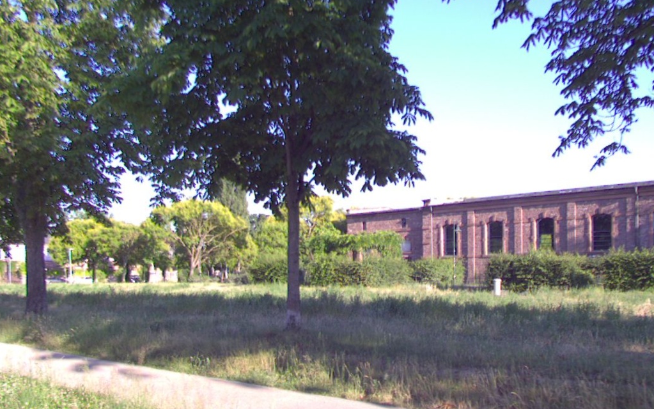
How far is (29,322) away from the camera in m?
14.6

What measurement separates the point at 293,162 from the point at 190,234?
62.2 meters

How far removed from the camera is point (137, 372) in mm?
9239

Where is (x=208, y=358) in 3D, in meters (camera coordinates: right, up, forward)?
(-1.75, -2.22, 9.37)

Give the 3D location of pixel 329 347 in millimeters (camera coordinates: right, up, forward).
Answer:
(40, -2085, 9422)

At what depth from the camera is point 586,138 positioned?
8.47 m

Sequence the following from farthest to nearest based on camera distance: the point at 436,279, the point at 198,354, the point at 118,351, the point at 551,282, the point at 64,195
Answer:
the point at 436,279 > the point at 551,282 > the point at 64,195 > the point at 118,351 > the point at 198,354

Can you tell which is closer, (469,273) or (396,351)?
(396,351)

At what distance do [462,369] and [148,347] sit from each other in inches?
233

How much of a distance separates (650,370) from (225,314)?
11290mm

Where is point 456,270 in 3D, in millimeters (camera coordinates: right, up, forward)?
(9843, -4792, 47580)

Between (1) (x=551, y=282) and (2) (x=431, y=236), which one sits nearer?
(1) (x=551, y=282)

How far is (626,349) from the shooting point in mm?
9227

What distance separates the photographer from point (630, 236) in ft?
141

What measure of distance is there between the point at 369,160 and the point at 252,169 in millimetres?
4459

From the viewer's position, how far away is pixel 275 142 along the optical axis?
12.4 m

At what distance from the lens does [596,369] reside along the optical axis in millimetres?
6981

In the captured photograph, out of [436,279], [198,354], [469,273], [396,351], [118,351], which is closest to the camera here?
[396,351]

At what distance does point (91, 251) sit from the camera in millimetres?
81211

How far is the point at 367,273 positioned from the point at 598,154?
31.7m

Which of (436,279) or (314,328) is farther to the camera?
(436,279)

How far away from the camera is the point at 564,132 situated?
336 inches

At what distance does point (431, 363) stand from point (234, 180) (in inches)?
282
